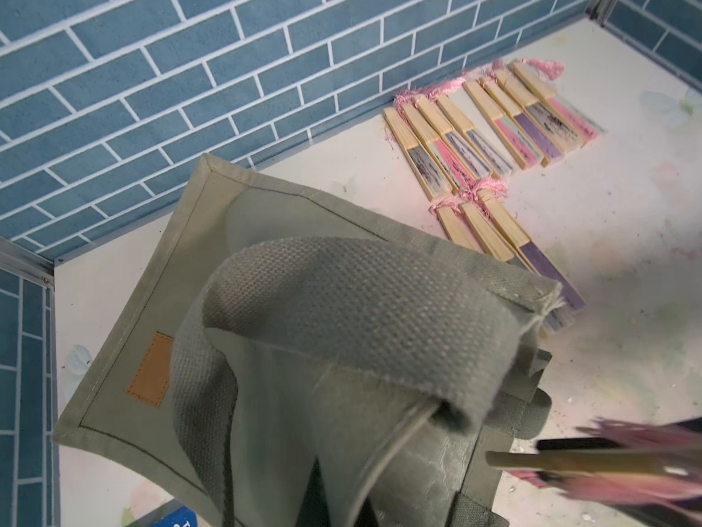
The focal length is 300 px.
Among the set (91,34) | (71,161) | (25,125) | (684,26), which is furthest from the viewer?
(684,26)

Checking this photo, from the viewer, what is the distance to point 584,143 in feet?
1.734

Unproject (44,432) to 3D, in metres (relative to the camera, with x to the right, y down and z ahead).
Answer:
(-0.463, 0.238, 0.420)

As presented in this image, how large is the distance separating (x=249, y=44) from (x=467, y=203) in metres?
0.391

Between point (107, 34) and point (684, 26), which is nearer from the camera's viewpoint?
point (107, 34)

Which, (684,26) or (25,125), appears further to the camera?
(684,26)

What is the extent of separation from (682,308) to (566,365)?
0.169 metres

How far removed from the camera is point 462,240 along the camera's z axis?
46.8cm

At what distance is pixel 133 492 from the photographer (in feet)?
1.171

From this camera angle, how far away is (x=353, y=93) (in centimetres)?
56.5

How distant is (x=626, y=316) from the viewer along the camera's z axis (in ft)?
1.343

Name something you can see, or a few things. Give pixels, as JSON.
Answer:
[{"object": "coarse woven strap", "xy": [357, 309]}]

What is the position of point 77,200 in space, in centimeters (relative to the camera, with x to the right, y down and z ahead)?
(-46.4, -10.0, 49.6)

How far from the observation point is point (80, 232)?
1.771 feet

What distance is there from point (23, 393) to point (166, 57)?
507mm

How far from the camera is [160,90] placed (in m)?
0.435

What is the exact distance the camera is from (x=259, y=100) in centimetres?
50.6

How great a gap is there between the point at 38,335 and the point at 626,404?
2.816 feet
